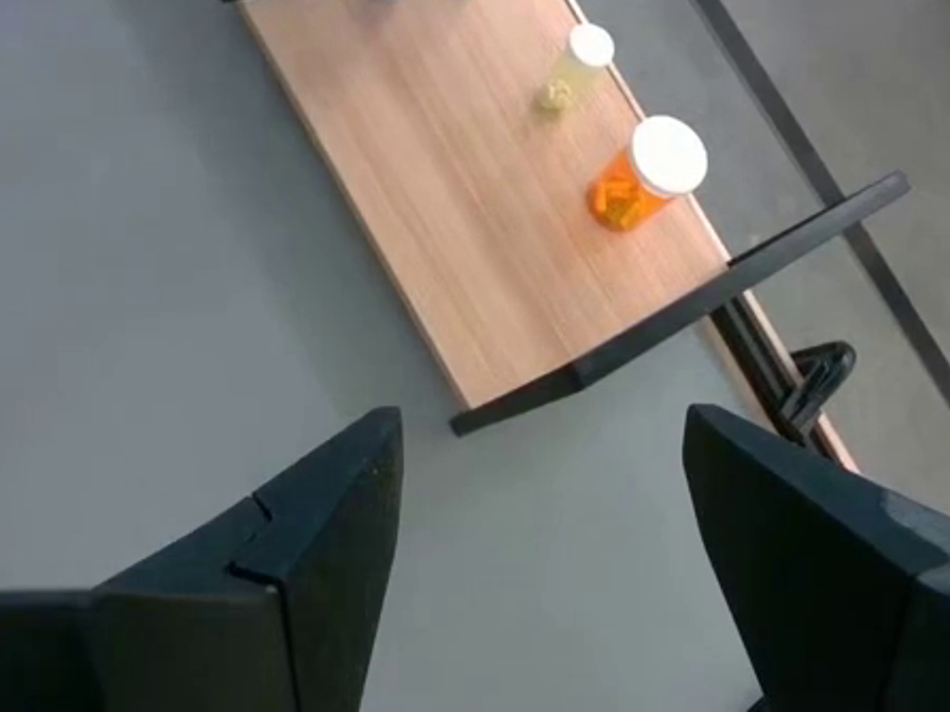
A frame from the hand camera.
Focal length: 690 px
After turning the picture upside down, would the orange bottle at x=645, y=171 end up nearer the bottom edge than the pale bottle at x=577, y=64?
no
Cutting away the image from the top down, is the orange bottle at x=645, y=171 gone before the pale bottle at x=577, y=64?
no
